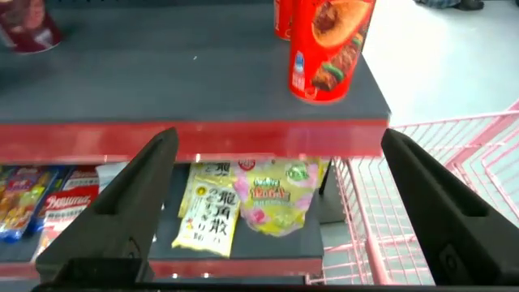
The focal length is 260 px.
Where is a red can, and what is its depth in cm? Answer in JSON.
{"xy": [330, 21], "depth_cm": 21.5}
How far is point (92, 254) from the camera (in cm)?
6.5
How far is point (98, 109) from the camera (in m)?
0.274
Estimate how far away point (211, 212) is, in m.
0.621
